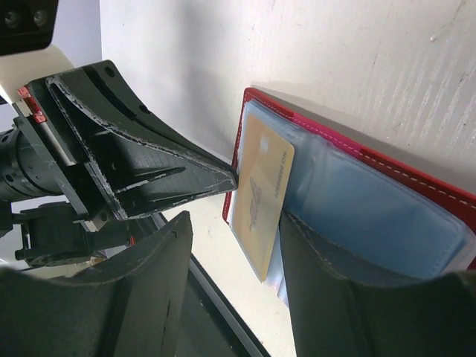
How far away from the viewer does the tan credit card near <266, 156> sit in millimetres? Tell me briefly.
The tan credit card near <266, 156> is at a depth of 160 millimeters.
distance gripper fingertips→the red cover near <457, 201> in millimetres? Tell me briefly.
The red cover near <457, 201> is located 92 millimeters from the end effector's fingertips.
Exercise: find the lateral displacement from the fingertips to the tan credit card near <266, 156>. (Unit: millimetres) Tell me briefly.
Measured left/right from the fingertips, the tan credit card near <266, 156> sits 17 millimeters right.
